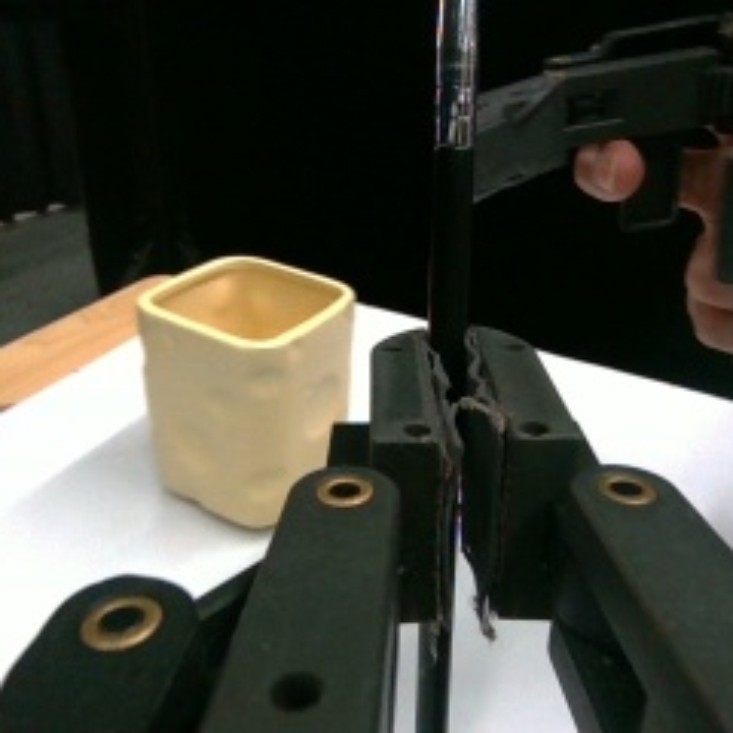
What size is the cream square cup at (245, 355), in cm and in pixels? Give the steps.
Actual span ≈ 13.9 cm
Endpoints: (245, 258), (245, 523)
Span in pixels = 523 − 258 = 265 px
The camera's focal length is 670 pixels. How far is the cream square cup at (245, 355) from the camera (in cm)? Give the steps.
Distance = focal length × actual span / span in pixels = 670 × 13.9 / 265 = 35.1 cm
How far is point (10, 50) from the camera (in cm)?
212.5
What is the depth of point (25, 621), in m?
0.281
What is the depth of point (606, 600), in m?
0.064
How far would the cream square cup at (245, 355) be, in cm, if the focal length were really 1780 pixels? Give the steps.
Distance = focal length × actual span / span in pixels = 1780 × 13.9 / 265 = 93.4 cm
